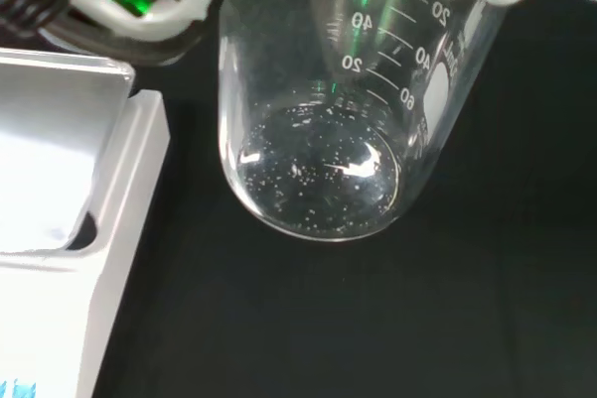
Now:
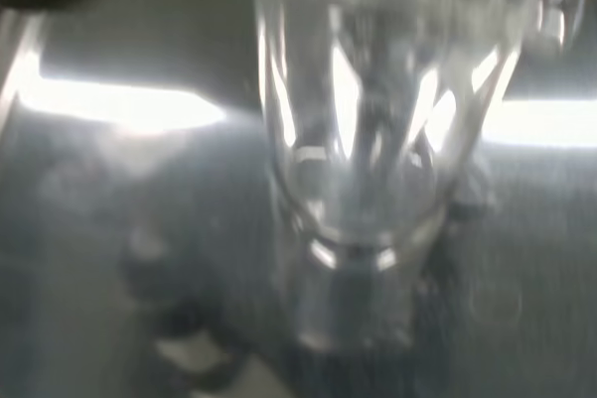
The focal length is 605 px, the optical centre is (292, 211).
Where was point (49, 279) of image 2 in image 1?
out of view
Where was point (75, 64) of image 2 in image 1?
out of view
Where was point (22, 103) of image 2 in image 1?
out of view
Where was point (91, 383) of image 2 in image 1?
out of view
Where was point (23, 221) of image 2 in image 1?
out of view
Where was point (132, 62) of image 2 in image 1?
out of view
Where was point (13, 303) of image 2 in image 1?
out of view
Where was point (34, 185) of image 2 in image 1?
out of view
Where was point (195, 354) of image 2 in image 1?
out of view
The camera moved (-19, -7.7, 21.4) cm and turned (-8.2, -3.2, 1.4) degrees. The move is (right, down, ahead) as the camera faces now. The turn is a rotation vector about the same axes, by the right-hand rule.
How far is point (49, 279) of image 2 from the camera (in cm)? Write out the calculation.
Match in image 1: out of view, so can't triangulate
Estimated depth ≈ 14.9 cm
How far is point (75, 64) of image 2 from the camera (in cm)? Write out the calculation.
Match in image 1: out of view, so can't triangulate
Estimated depth ≈ 17.8 cm
